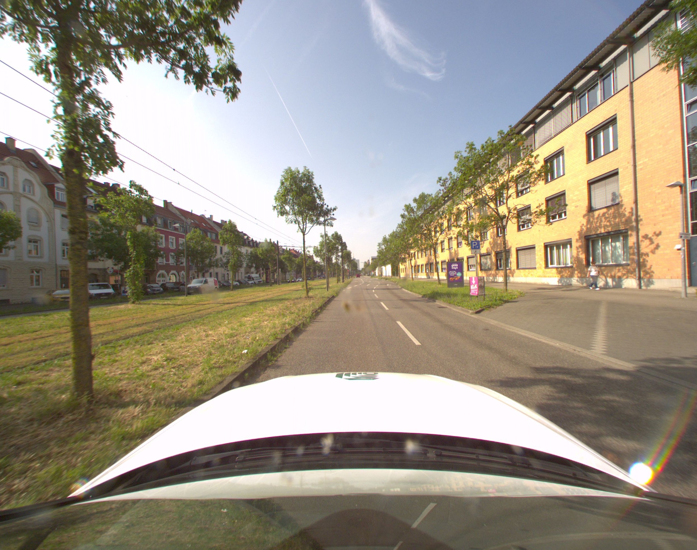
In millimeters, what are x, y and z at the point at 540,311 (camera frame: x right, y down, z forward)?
(6732, 1363, 9373)

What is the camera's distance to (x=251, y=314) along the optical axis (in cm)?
1042

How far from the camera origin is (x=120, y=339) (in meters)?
7.16

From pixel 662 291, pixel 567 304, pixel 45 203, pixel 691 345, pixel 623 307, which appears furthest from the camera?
pixel 45 203

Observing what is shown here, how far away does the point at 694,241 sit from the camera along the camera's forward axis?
11.9 metres

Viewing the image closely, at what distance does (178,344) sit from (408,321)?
21.2 feet

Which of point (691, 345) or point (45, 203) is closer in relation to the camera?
point (691, 345)

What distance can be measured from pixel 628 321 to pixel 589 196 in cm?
1404

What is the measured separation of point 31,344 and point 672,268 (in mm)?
24789

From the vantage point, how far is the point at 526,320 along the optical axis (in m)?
8.12

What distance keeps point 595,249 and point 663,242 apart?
4439 millimetres

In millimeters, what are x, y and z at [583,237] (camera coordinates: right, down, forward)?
(15453, -2407, 17489)

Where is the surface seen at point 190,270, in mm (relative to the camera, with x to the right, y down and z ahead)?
(-33522, -682, 53559)

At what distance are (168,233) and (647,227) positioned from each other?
61019 mm

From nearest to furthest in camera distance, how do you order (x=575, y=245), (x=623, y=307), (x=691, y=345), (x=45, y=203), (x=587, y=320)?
1. (x=691, y=345)
2. (x=587, y=320)
3. (x=623, y=307)
4. (x=575, y=245)
5. (x=45, y=203)

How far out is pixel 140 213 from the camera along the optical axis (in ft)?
56.0

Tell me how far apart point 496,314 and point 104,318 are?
1631 centimetres

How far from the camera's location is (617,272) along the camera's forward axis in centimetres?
1533

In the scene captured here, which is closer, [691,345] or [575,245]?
[691,345]

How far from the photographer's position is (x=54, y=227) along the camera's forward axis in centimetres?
2997

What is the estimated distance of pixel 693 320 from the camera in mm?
6712

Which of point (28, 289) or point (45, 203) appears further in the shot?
point (45, 203)

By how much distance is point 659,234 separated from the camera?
1311cm
